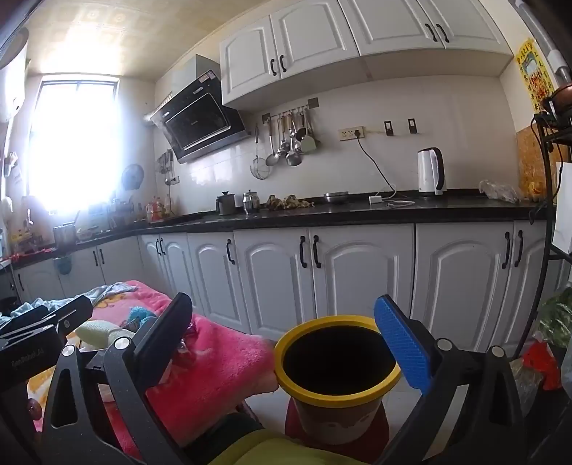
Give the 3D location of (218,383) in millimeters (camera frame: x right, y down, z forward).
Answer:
(-103, 229, 272)

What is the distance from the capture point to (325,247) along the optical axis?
2.708 ft

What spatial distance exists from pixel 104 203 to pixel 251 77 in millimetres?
1951

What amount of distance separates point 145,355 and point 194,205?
216.0 cm

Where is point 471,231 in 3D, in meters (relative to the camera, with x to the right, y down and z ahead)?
(0.606, -0.005, 0.541)

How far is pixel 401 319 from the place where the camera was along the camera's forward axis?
0.09 meters

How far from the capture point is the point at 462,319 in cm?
58.9

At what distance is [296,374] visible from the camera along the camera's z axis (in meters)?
0.45

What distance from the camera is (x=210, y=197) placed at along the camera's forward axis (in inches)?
74.56

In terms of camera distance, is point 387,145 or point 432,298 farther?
point 387,145

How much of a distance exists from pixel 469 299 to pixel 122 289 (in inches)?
50.94

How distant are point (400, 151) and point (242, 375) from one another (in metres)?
1.26

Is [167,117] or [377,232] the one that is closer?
[377,232]

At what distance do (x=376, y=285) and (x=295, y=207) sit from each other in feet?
2.33

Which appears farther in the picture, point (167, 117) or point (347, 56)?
point (167, 117)

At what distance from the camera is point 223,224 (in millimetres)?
1064

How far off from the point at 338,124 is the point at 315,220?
0.78 m

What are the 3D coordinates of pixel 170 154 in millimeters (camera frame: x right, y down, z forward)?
(-1264, -857, 2121)

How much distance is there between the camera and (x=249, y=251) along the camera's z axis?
102.4 centimetres

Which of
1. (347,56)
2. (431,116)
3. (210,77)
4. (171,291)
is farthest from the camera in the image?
(171,291)

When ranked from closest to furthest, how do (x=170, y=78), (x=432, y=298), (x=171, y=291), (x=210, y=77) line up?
(x=432, y=298) → (x=210, y=77) → (x=171, y=291) → (x=170, y=78)

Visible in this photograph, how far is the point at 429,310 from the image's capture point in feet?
2.16

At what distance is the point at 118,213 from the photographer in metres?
1.89
